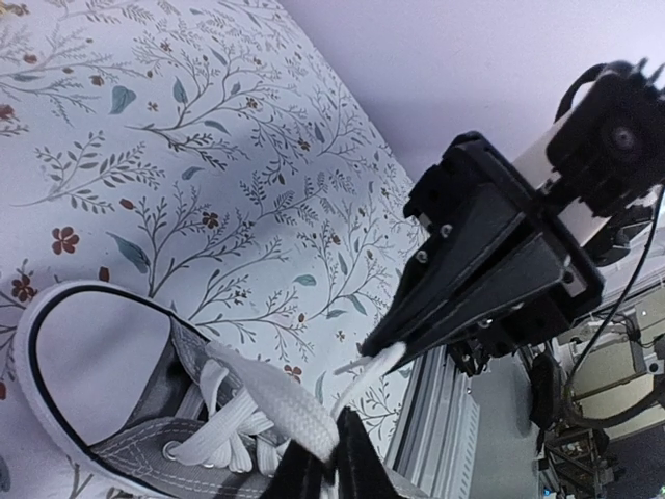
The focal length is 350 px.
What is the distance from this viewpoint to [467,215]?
0.124m

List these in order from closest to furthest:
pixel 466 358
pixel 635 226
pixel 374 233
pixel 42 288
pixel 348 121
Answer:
pixel 42 288 → pixel 635 226 → pixel 374 233 → pixel 466 358 → pixel 348 121

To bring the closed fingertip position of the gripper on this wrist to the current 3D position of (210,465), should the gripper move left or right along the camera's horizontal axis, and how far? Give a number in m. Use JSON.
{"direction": "left", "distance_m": 0.047}

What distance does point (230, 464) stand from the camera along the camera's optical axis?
0.397ft

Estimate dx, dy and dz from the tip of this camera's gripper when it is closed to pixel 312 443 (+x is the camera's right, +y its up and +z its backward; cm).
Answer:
(-0.5, 0.4, 1.8)

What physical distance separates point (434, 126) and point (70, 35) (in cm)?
57.0

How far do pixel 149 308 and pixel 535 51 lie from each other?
652mm

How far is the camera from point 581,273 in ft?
0.429

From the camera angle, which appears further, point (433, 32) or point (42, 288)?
point (433, 32)

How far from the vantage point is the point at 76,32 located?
19.4cm

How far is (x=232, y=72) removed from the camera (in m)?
0.334

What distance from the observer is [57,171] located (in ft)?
0.522

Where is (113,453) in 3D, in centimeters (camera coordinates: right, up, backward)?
(-8.0, -7.8, -9.9)

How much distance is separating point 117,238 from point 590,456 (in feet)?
12.415

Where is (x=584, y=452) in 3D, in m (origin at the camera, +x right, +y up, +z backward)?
(2.428, -1.980, -2.368)

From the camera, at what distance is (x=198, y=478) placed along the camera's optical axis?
0.113 metres

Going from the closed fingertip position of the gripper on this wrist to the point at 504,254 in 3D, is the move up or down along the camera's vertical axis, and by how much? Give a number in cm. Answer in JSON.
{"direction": "up", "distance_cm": 4.8}

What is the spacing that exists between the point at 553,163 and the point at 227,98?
292mm

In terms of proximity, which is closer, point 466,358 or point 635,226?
point 635,226

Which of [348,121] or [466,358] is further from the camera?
[348,121]

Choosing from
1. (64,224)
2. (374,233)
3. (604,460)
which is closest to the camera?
(64,224)

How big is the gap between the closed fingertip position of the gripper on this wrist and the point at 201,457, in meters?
0.057

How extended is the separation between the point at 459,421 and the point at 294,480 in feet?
1.323

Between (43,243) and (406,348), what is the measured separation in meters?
0.177

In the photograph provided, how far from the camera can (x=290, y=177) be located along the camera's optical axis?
33.5 cm

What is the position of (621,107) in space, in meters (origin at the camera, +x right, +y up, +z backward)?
(0.087, 0.041, -0.075)

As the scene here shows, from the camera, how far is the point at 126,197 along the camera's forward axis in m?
0.191
